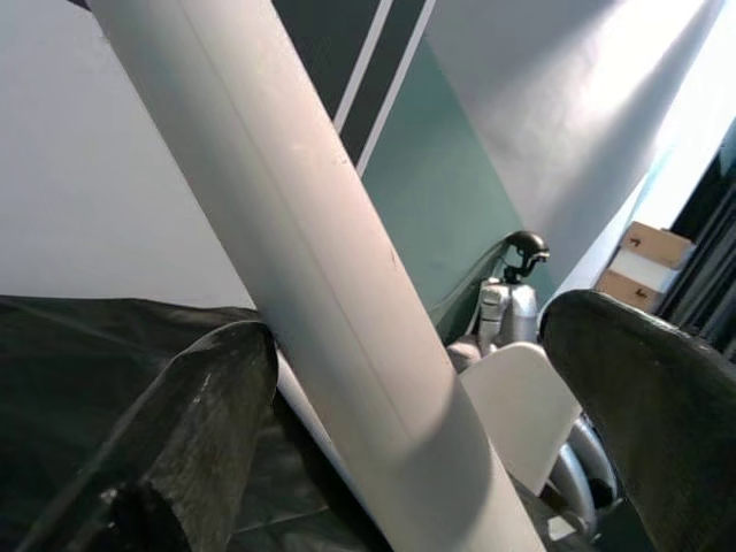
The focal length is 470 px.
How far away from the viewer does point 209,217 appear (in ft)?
0.29

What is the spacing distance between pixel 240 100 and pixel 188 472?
61 mm

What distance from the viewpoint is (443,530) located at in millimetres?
91

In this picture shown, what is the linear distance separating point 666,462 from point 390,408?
0.148 feet

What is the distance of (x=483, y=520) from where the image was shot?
0.09m

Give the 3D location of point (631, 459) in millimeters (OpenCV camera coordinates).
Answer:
(42, 30, 75)

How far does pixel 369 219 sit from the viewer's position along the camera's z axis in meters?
0.09

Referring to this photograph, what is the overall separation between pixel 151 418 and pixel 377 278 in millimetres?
46

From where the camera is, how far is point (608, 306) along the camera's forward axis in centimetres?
8.8

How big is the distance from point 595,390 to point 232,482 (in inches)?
2.55

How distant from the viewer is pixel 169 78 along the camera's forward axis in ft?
0.27

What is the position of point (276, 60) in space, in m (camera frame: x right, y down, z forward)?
(-0.018, -0.039, 0.085)

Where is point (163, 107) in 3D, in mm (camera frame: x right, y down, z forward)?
(-38, -31, 84)

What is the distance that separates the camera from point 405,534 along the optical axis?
92mm

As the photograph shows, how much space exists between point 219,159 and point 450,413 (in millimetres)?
66

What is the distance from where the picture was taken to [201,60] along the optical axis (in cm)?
8.1

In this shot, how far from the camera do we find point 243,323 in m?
0.09

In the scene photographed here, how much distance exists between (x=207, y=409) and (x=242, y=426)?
0.036 feet
